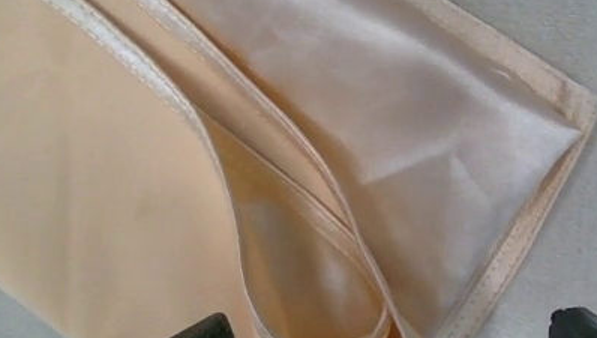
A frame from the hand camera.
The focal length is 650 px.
Input: From the camera's point of view, which is nearer: pixel (53, 223) or pixel (228, 66)?
Output: Pixel (228, 66), I think.
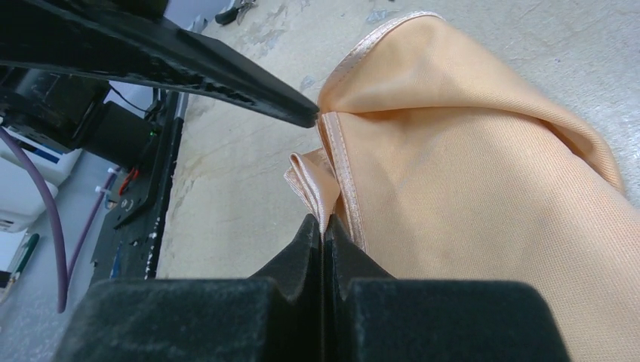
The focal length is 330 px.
Input: From the camera's point of view, which is nearer: pixel (84, 111) or pixel (516, 18)?
Output: Pixel (516, 18), I think.
